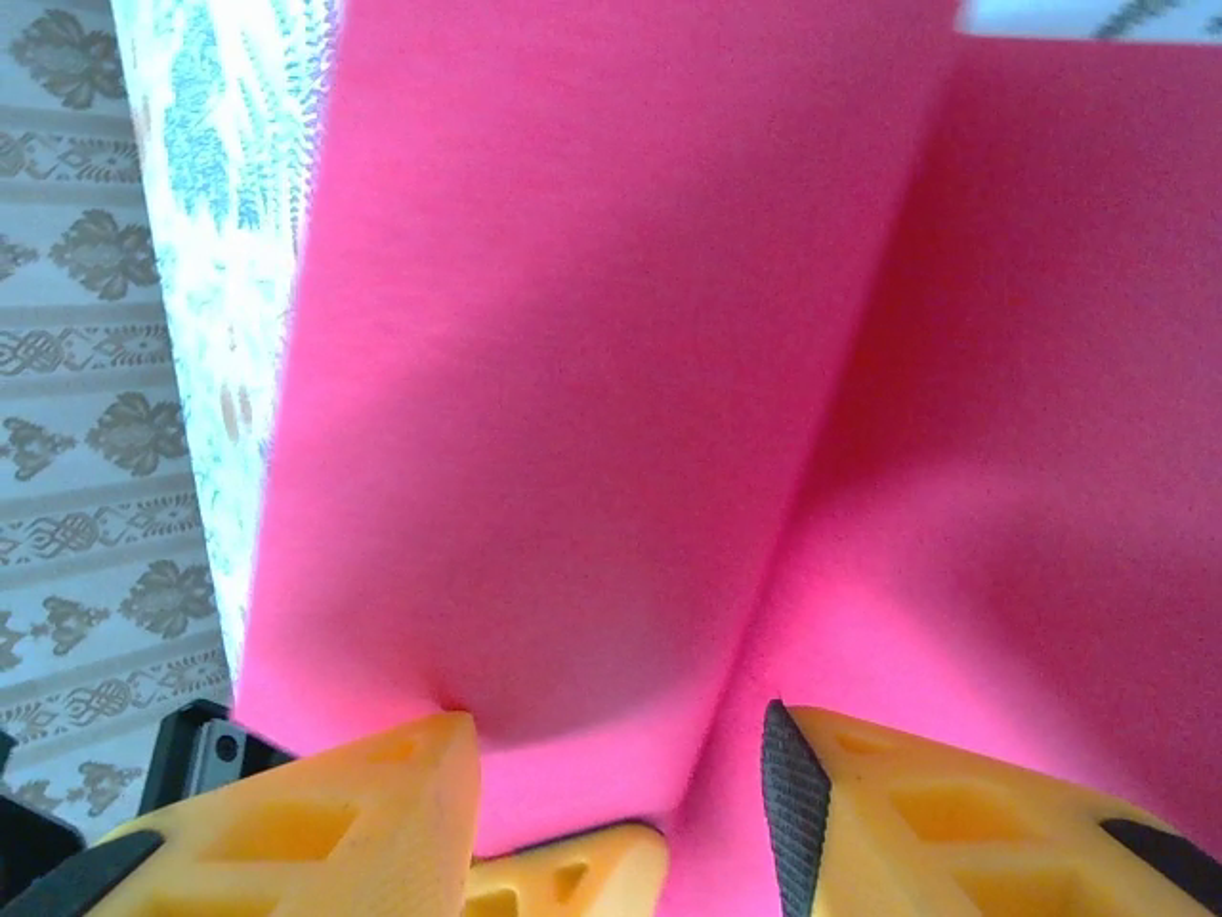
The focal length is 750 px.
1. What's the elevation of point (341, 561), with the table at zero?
7.3 cm.
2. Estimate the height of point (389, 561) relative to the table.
6.8 cm.
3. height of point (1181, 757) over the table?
0.0 cm.
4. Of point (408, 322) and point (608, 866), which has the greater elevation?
Point (408, 322).
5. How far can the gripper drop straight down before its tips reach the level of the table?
4.4 cm.
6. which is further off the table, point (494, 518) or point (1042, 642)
Point (494, 518).
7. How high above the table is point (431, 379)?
6.6 cm.
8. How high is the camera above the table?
9.7 cm.
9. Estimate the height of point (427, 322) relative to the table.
6.7 cm.
